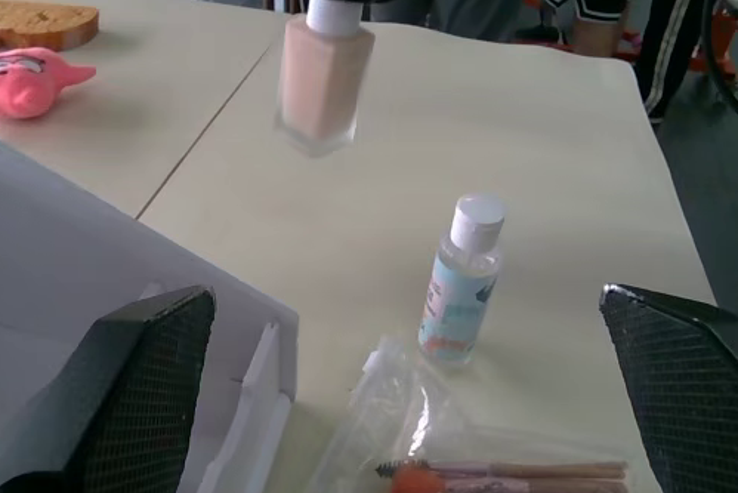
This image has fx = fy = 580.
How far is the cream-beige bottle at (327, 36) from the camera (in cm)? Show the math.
Real size ≈ 4.1 cm
Endpoints: (285, 32), (373, 42)
Size in the image = sqrt((373 - 285)^2 + (42 - 32)^2) = 89 px
Distance = focal length * real size / size in the image = 580 * 4.1 / 89 = 26.7 cm
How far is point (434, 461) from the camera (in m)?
0.28
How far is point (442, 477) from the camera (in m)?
0.26
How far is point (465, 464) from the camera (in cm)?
27.1
